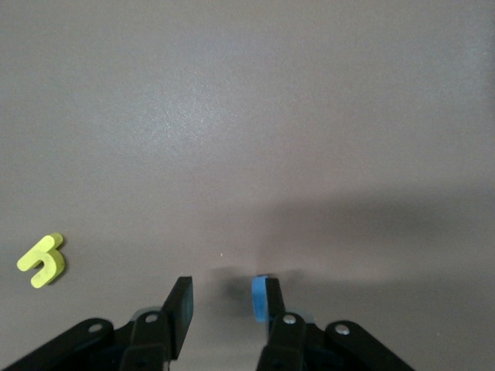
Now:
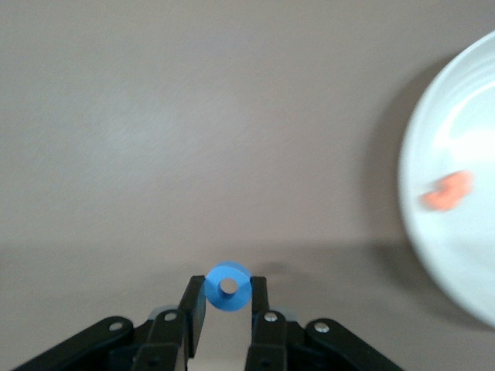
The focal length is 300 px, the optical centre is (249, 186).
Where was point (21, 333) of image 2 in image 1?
[118, 310]
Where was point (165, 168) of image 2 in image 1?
[247, 97]
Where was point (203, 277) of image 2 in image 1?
on the gripper
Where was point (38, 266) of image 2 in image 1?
[120, 236]
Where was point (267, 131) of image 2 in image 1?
[368, 25]
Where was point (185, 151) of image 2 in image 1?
[267, 71]
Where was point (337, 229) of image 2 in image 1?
[480, 133]
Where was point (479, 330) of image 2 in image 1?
out of view
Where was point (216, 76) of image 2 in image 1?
out of view
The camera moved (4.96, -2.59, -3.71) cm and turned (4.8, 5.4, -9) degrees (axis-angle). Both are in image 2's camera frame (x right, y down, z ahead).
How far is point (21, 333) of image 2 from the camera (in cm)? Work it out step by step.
Match in image 1: (118, 310)
Lens distortion: small
Without the rotation = (118, 310) rotated by (-4.8, -5.4, 9) degrees = (55, 321)
Disparity in x = 55 - 21 = 34 px
Pixels from centre = 55 - 249 = -194 px
Depth = (focal length * move right - pixels from centre * move ahead) / disparity = (300 * 4.96 - (-194) * (-3.71)) / 34 = (1488 - 719.74) / 34 = 768.26 / 34 = 22.6 cm
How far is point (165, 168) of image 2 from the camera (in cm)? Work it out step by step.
Match in image 1: (247, 97)
Lens distortion: small
Without the rotation = (247, 97) rotated by (-4.8, -5.4, 9) degrees = (231, 122)
Disparity in x = 231 - 165 = 66 px
Pixels from centre = 231 - 249 = -18 px
Depth = (focal length * move right - pixels from centre * move ahead) / disparity = (300 * 4.96 - (-18) * (-3.71)) / 66 = (1488 - 66.78) / 66 = 1421.22 / 66 = 21.5 cm
